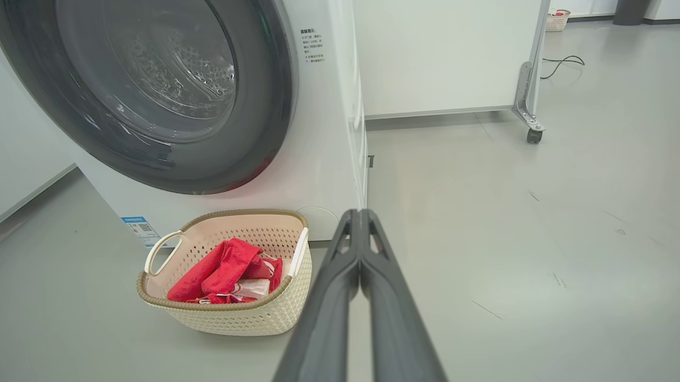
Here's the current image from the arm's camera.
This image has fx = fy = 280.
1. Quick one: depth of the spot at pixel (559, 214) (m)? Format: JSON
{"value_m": 0.649}
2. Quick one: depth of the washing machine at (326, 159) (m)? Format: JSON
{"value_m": 0.526}
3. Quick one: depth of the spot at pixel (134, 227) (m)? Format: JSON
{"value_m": 0.680}
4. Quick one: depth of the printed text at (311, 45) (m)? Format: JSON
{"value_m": 0.420}
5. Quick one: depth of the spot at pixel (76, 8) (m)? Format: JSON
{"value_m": 0.427}
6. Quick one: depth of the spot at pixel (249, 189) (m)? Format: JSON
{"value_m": 0.577}
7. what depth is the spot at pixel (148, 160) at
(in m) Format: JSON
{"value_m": 0.509}
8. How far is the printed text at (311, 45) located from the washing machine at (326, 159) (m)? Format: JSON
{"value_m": 0.187}
